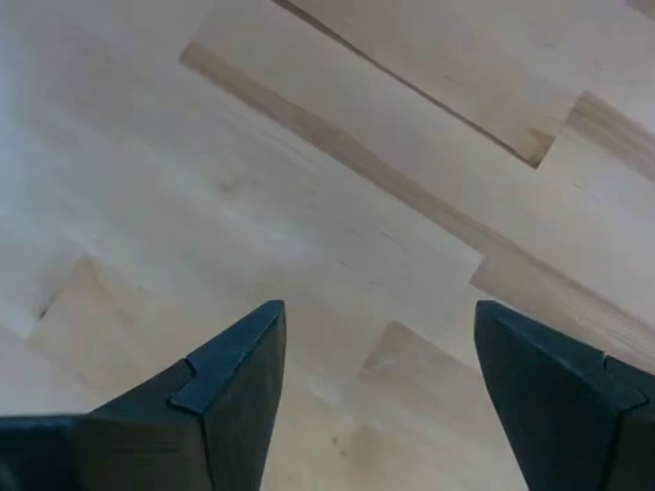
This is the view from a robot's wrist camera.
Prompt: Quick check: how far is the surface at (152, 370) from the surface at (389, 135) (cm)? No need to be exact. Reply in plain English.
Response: Straight-line distance, the surface at (152, 370) to the surface at (389, 135): 14 cm.

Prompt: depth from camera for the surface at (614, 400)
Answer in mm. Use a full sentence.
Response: The surface at (614, 400) lies at roughly 60 mm from the camera.

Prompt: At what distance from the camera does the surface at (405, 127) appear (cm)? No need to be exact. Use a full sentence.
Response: The depth of the surface at (405, 127) is 19 cm.

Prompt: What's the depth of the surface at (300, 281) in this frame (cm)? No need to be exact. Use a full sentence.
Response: The camera sees the surface at (300, 281) at a depth of 19 cm.

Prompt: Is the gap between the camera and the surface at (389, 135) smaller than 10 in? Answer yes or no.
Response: Yes

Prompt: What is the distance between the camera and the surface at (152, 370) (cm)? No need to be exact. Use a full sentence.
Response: From the viewpoint of this photo, the surface at (152, 370) is 19 cm away.

